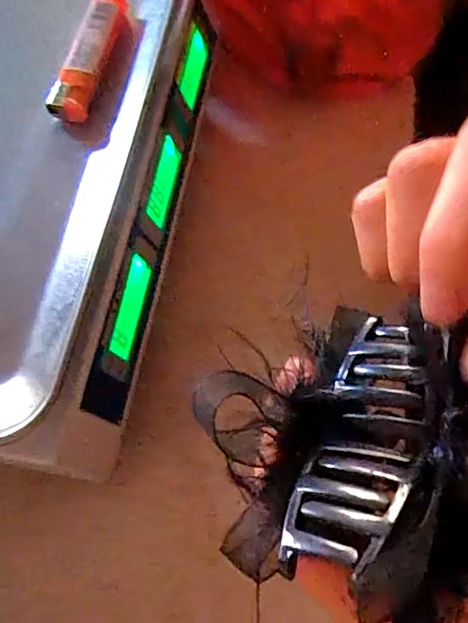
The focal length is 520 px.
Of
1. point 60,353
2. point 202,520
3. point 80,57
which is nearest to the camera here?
point 60,353

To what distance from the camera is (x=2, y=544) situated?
0.935 ft

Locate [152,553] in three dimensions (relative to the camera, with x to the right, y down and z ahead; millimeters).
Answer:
(-44, 132, 289)

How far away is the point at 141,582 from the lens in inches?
11.17

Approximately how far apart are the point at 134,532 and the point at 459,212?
0.815 ft

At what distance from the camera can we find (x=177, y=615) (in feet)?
0.91

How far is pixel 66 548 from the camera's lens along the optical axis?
286 mm

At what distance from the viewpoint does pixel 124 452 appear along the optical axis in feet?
0.98

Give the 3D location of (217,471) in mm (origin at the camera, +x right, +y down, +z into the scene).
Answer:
(-9, 91, 301)

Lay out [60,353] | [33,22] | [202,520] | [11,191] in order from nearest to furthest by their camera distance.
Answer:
[60,353]
[202,520]
[33,22]
[11,191]

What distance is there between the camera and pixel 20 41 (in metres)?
0.40

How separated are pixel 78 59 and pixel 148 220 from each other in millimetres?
88

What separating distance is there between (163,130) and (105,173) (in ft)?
0.22

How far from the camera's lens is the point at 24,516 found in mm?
289

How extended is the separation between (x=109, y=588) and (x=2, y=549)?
2.44 inches

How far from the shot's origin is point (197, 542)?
0.953 ft

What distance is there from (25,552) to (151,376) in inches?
4.50

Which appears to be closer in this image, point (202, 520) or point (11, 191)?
point (202, 520)

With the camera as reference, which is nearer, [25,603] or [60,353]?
[60,353]

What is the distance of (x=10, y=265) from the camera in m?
0.61

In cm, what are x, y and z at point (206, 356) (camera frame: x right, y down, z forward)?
(-1.8, 2.9, 33.3)

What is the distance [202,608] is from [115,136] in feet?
0.81

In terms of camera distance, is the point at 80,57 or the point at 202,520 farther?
the point at 202,520
